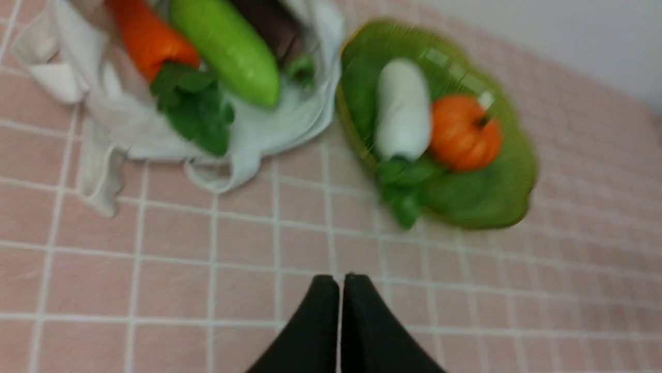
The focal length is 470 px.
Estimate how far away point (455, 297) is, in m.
0.42
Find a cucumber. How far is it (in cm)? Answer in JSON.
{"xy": [208, 19], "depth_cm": 34.0}
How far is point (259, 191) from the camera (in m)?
0.35
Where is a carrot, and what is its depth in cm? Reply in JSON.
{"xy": [155, 43], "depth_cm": 26.8}
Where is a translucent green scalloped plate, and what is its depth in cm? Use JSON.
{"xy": [477, 200], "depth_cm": 46.7}
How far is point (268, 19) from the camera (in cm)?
34.8
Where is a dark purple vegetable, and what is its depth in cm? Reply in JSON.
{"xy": [276, 26], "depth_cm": 34.6}
